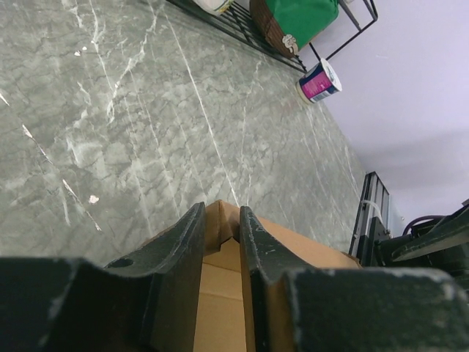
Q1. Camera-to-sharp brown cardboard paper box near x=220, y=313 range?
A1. ~8.8 in

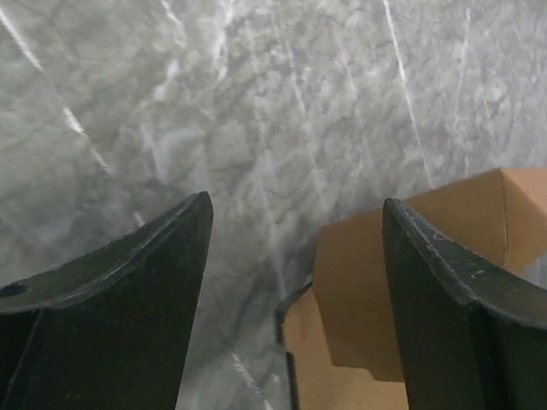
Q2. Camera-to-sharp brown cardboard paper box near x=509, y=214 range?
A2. ~5.0 in

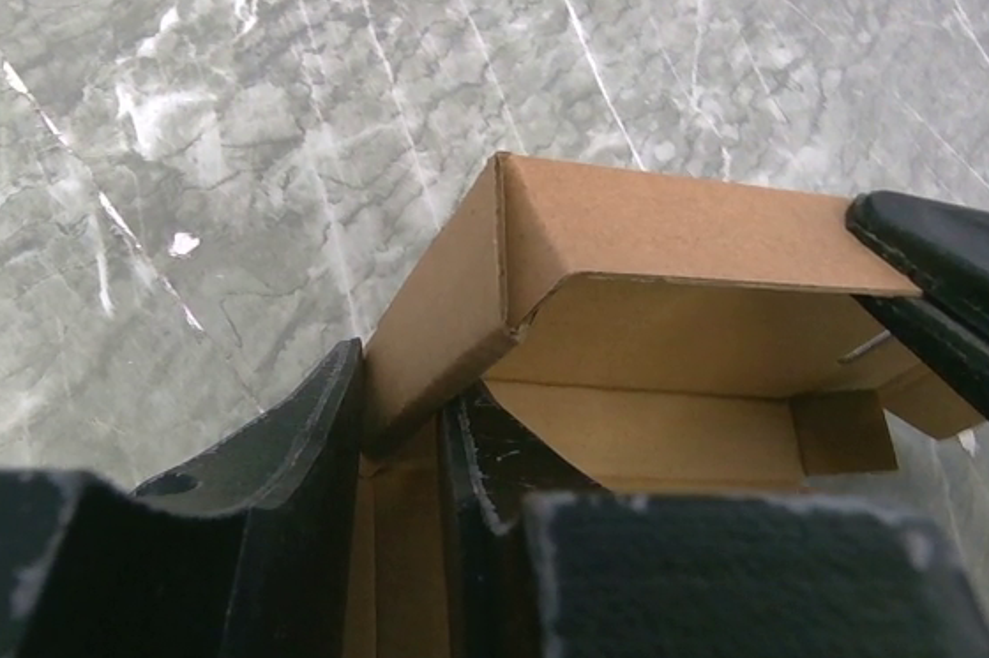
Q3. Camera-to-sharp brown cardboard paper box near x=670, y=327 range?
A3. ~5.7 in

